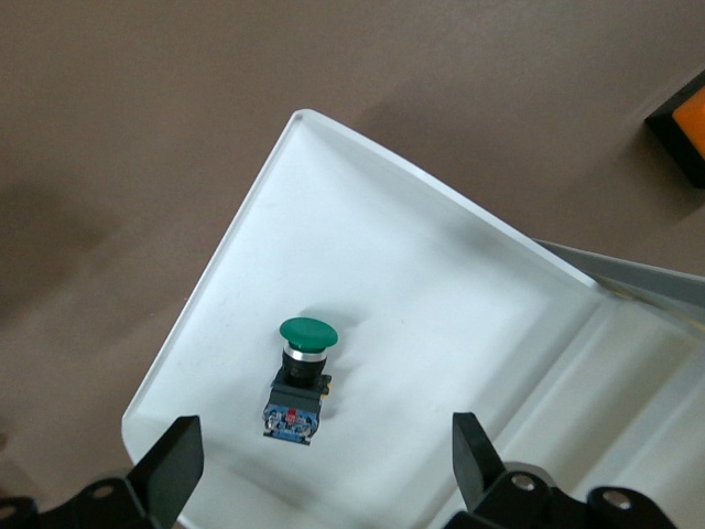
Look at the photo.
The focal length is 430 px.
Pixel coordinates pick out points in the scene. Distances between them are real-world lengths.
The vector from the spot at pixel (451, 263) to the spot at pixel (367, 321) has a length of 2.8 in.
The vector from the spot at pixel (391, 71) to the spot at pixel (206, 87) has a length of 5.9 in.
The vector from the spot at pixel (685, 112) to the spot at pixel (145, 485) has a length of 15.5 in.
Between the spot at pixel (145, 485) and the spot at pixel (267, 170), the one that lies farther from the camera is the spot at pixel (267, 170).
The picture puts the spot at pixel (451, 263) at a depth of 11.5 in.
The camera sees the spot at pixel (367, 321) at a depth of 11.8 in.
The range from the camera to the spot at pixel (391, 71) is 13.3 in.
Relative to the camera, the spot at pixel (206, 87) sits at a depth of 13.5 in.
